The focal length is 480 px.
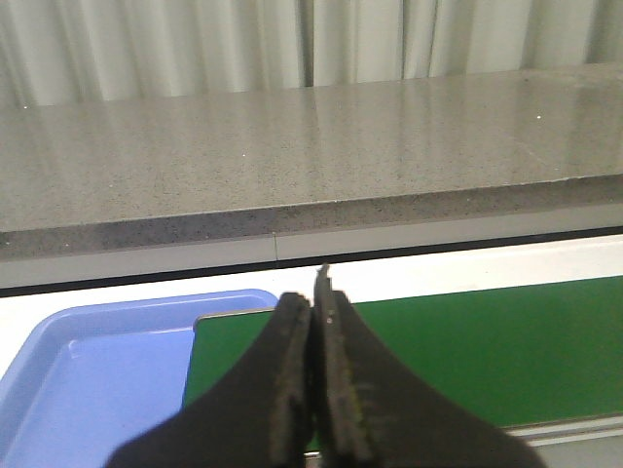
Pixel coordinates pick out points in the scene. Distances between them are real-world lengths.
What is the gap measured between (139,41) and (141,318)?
816mm

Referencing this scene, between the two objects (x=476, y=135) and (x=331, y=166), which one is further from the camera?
(x=476, y=135)

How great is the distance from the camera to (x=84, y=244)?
58.9 centimetres

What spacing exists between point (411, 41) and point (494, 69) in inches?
9.50

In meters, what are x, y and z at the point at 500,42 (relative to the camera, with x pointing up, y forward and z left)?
(0.426, 1.208, -0.473)

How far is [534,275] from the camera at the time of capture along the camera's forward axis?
1.950 feet

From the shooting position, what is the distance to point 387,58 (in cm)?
118.2

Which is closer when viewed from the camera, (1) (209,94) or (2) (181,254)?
(2) (181,254)

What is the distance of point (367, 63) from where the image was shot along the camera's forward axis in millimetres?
1193

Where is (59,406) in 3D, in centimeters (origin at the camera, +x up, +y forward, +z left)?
(-18.1, 45.0, 23.6)

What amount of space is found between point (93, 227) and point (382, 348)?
566 mm

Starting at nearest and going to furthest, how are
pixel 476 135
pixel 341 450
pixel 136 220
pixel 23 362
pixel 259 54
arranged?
pixel 341 450 < pixel 23 362 < pixel 136 220 < pixel 476 135 < pixel 259 54

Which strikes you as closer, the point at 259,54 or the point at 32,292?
the point at 32,292

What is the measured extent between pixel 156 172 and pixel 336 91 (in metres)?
0.566

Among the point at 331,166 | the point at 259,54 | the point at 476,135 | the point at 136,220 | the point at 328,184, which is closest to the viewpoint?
the point at 136,220

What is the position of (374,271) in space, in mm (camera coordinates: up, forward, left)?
(-77, 624, -81)

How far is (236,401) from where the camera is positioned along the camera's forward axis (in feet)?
0.226

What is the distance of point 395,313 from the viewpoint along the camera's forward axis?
438 millimetres

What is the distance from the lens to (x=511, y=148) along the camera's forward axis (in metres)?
0.722

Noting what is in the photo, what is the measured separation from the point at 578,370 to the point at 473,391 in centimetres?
8.5

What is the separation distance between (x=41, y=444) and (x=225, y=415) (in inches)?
17.59

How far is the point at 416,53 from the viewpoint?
1183mm

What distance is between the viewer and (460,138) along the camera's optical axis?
0.781 meters
